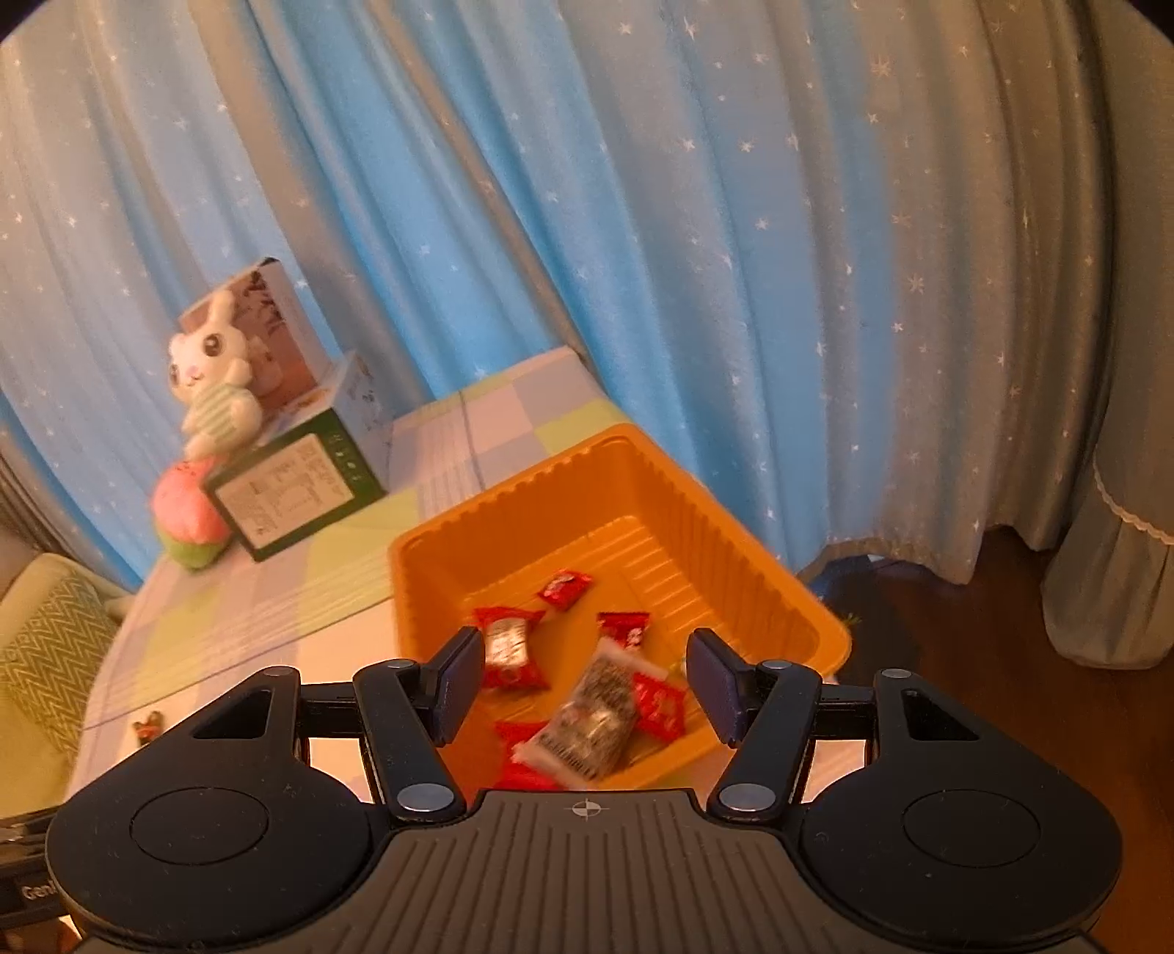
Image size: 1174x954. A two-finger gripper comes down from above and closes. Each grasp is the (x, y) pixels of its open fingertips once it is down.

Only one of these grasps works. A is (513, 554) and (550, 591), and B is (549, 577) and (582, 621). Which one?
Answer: B

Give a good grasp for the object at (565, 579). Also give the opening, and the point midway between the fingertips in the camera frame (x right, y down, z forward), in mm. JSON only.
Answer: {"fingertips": [[535, 583], [594, 612]], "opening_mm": 62, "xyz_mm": [-16, 64, 395]}

